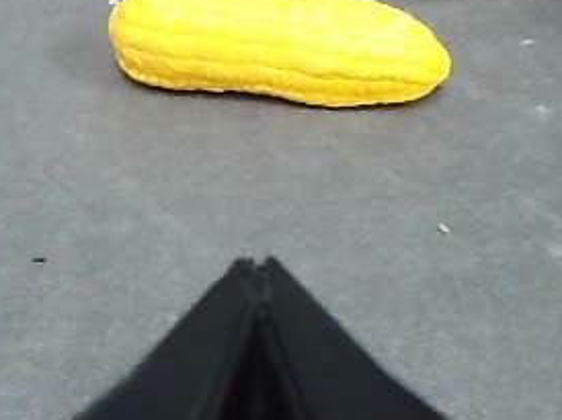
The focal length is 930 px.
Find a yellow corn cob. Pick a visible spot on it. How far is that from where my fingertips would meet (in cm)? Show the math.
Where the fingertips would meet: pixel (262, 325), depth ≈ 12.3 cm
Yellow corn cob: pixel (187, 29), depth ≈ 35.7 cm
Ahead = object depth - fingertip depth = 35.7 - 12.3 = 23.4 cm
Right of the fingertips ≈ -2.7 cm
Down from the fingertips ≈ -5.7 cm
Total distance = √(ahead² + right² + down²) = √(23.4² + (-2.7)² + (-5.7)²) = 24.2 cm
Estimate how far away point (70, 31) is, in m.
0.424
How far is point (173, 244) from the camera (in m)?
0.304
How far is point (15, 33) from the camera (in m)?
0.423
